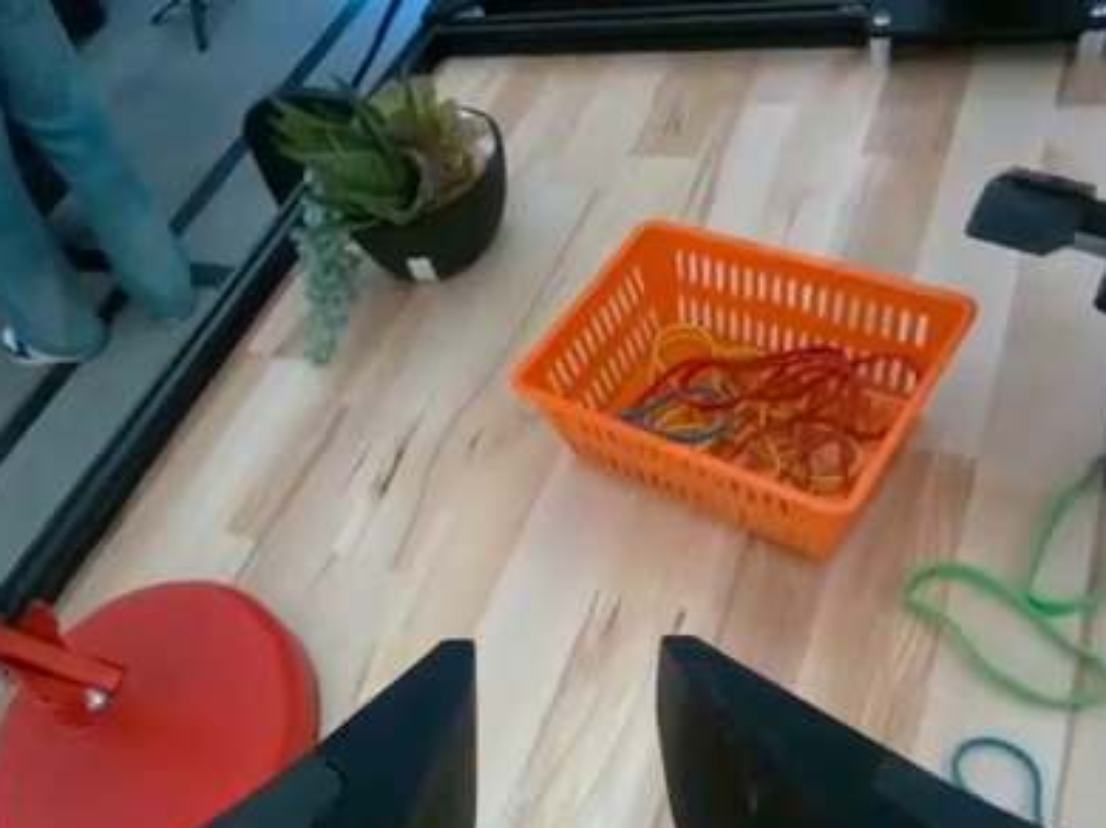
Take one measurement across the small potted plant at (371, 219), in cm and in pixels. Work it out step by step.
Real size: about 11.7 cm
Edge pixels: (298, 231), (506, 197)
Size in pixels = sqrt((506 - 298)^2 + (231 - 197)^2) = 211 px
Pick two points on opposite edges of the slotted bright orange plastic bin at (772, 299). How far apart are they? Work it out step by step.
Real size: about 11.4 cm
Edge pixels: (681, 494), (784, 254)
Size in pixels = sqrt((784 - 681)^2 + (494 - 254)^2) = 261 px
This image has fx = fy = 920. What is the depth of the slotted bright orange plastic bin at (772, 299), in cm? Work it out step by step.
Depth = focal length * real size / size in pixels = 920 * 11.4 / 261 = 40.2 cm
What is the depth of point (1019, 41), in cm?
51.1
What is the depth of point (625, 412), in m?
0.437
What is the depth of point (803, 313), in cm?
40.1
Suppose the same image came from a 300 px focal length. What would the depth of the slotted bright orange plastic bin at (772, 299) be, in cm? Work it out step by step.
Depth = focal length * real size / size in pixels = 300 * 11.4 / 261 = 13.1 cm
